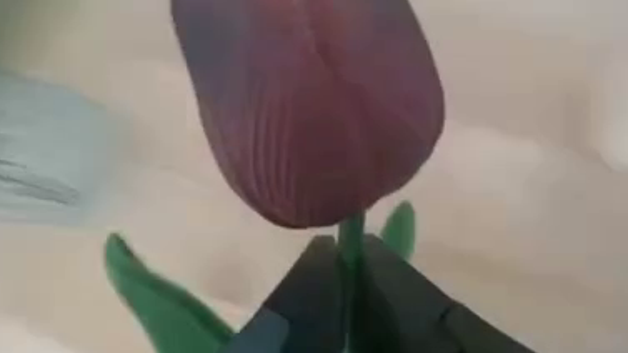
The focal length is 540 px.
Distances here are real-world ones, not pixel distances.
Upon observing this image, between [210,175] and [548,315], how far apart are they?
15.1 cm

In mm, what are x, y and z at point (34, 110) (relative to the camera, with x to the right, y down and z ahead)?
(-150, -35, 280)

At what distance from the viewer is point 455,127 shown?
0.714 ft

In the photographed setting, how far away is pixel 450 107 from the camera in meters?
0.22

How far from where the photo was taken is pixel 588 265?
199 mm

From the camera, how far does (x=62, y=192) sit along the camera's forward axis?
269 mm

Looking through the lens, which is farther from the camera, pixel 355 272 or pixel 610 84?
pixel 610 84

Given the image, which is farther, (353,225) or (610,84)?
(610,84)

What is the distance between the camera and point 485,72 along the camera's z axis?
0.22 metres

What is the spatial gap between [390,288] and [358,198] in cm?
1.6

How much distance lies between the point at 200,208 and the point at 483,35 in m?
0.14

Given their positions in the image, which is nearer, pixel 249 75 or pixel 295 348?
pixel 295 348

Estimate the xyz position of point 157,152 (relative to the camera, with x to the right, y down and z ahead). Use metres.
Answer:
(-0.076, -0.012, 0.255)

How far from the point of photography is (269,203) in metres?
0.09

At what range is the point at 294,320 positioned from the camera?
70 millimetres

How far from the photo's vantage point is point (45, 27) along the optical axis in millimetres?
283

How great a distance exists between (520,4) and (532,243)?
9.5 centimetres

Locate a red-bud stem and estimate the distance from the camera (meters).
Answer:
(307, 60), 0.086 meters
